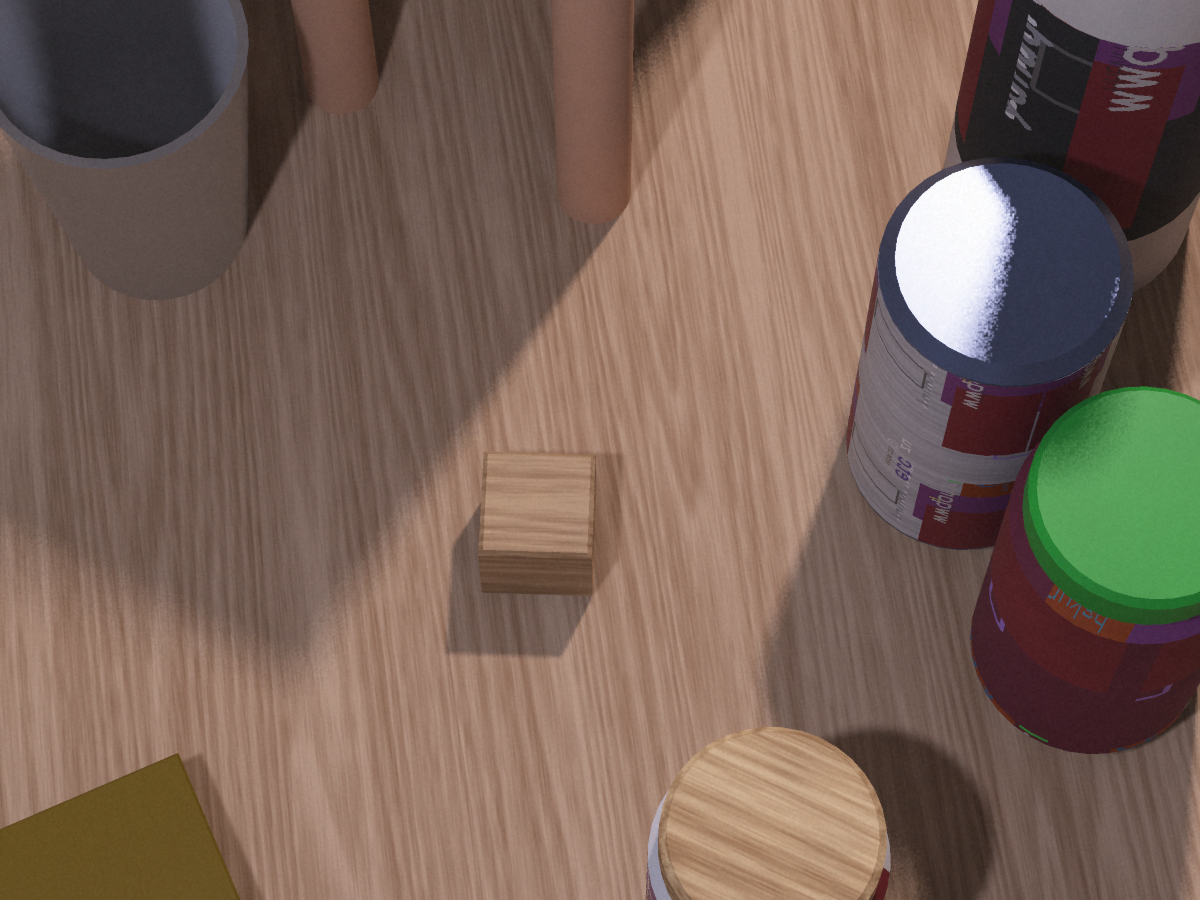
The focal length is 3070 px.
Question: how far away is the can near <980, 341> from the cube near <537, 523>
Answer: 5.8 in

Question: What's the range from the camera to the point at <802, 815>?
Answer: 29.7 in

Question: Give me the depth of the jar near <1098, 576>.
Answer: 30.0 in

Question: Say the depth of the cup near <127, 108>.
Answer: 36.1 in

